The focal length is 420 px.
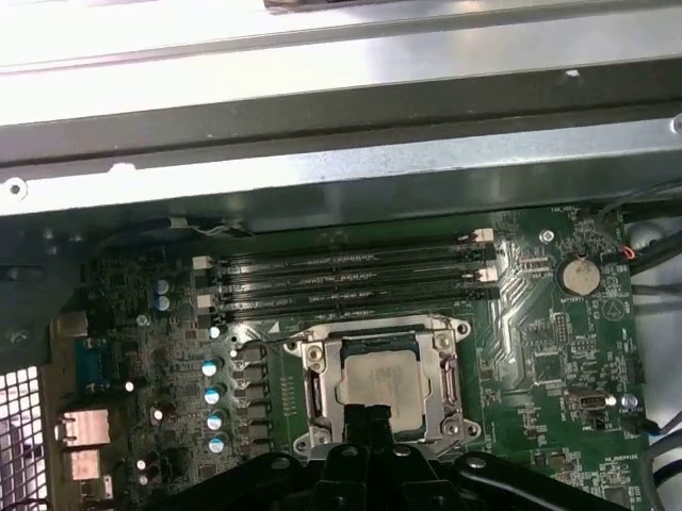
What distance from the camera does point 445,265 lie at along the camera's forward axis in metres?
0.23

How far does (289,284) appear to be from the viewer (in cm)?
23.3

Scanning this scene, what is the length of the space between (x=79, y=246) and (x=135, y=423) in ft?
0.35

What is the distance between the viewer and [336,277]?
233 millimetres

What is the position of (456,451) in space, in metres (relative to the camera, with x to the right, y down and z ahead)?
(0.064, 0.105, 0.229)

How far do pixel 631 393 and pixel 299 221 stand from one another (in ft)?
0.67

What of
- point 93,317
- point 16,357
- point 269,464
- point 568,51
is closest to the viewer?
point 269,464

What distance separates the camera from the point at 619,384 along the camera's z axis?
0.755 feet

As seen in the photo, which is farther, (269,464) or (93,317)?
(93,317)

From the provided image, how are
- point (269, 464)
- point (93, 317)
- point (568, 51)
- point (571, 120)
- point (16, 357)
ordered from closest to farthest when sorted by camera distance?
point (571, 120) → point (269, 464) → point (16, 357) → point (93, 317) → point (568, 51)

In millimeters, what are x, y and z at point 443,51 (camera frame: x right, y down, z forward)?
(66, -131, 263)

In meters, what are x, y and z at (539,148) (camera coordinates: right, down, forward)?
(0.041, -0.023, 0.086)

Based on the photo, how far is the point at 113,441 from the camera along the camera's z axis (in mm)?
209

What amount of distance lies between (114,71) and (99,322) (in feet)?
0.52

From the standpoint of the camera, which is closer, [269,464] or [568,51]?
[269,464]

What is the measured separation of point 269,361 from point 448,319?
100 mm

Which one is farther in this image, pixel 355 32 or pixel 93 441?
pixel 355 32

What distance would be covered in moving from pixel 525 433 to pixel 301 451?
12.3 cm

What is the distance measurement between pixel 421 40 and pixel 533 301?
0.17 metres

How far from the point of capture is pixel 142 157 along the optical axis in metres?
0.09

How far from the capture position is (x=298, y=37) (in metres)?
0.26

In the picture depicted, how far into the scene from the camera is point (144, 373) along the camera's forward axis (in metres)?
0.23

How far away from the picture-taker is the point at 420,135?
0.283ft
